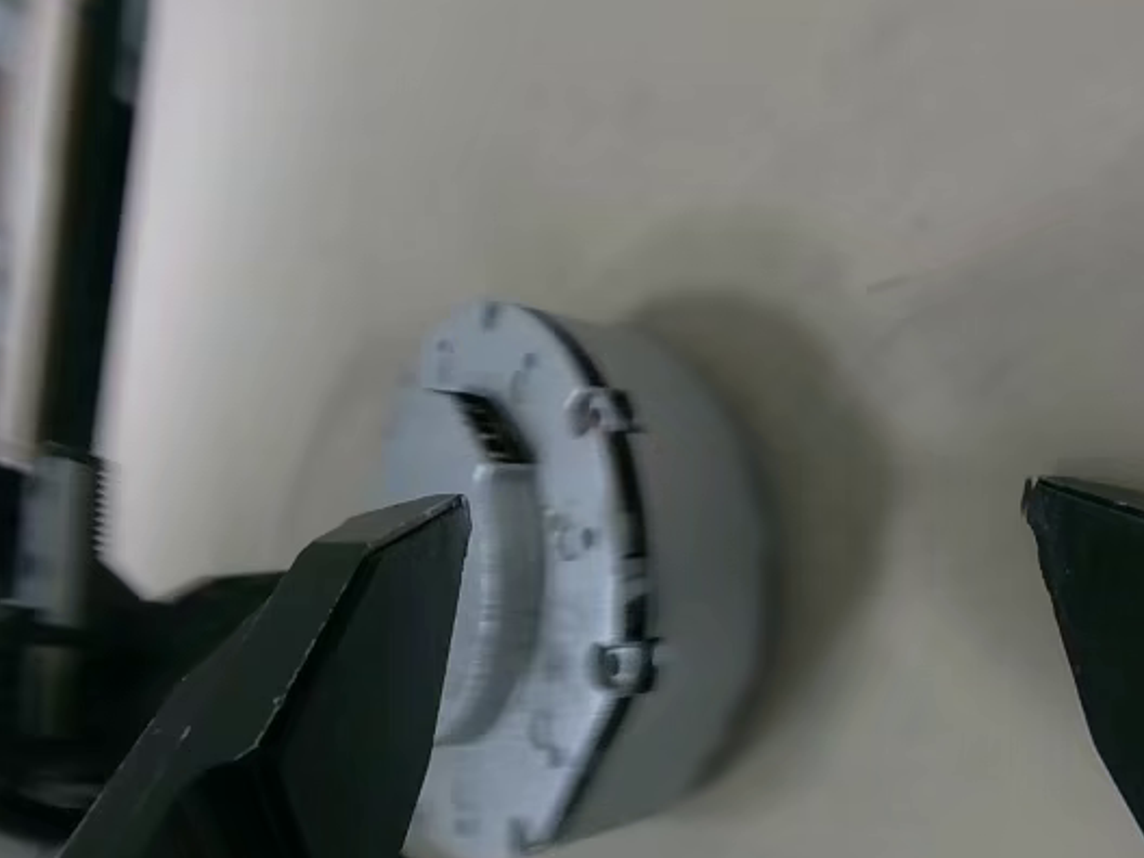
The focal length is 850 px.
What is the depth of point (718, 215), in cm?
14.3
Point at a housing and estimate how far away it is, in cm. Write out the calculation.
Location: (596, 594)
Edge pixels: (559, 319), (601, 831)
Apparent span = √((601 − 559)² + (831 − 319)²) = 514 px
Physical span ≈ 7.3 cm
Depth = focal length × physical span ÷ apparent span = 850 × 7.3 ÷ 514 = 12.1 cm
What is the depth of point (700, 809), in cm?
13.3
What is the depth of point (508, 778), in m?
0.119
